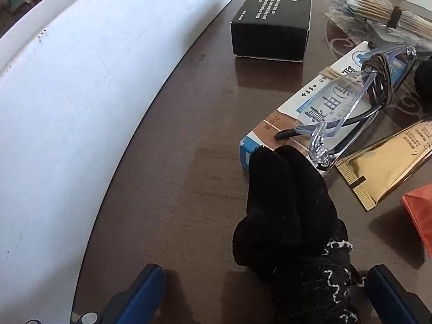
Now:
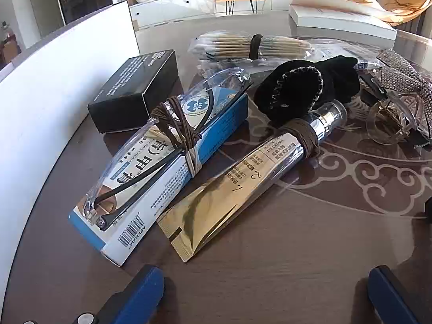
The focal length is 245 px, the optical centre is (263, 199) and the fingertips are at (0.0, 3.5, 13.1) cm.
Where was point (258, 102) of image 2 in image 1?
[421, 80]
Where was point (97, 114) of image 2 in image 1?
[241, 36]
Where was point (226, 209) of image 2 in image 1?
[404, 169]
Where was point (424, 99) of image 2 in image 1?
out of view
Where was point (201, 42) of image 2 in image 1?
out of view
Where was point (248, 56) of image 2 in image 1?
[386, 23]
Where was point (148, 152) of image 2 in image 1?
[334, 94]
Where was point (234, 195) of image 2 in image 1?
[411, 158]
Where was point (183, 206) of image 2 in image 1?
[366, 157]
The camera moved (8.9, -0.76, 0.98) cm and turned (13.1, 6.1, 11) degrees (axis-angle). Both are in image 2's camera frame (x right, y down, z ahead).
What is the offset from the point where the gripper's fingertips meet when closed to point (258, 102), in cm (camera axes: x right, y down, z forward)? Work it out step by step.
In image 1: (421, 80)
Lens distortion: too large to triangulate
Estimated depth ≈ 16.0 cm
Right of the camera ≈ -0.4 cm
Down from the camera ≈ -6.7 cm
Offset = (right, down, depth) - fingertips = (-0.4, -6.7, 16.0) - (0.0, 3.5, 13.1) = (-0.4, -10.2, 2.9) cm
Would the fingertips close on that exact spot? no
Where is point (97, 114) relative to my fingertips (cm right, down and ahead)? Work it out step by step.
In image 1: (241, 36)
Lens distortion: too large to triangulate
Estimated depth ≈ 17.1 cm
Right of the camera ≈ -14.7 cm
Down from the camera ≈ -7.4 cm
Offset = (right, down, depth) - fingertips = (-14.7, -7.4, 17.1) - (0.0, 3.5, 13.1) = (-14.7, -10.9, 4.0) cm
Would the fingertips close on that exact spot? no
